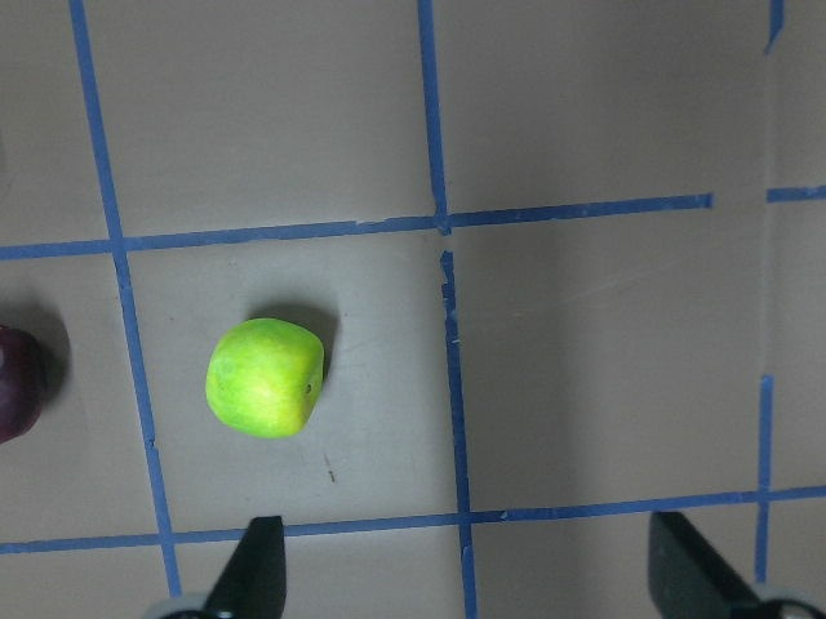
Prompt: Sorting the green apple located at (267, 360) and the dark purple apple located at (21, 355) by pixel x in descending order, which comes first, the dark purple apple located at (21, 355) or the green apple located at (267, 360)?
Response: the green apple

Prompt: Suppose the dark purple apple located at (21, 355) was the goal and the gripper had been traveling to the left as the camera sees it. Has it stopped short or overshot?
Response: stopped short

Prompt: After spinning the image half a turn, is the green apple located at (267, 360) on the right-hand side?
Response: yes

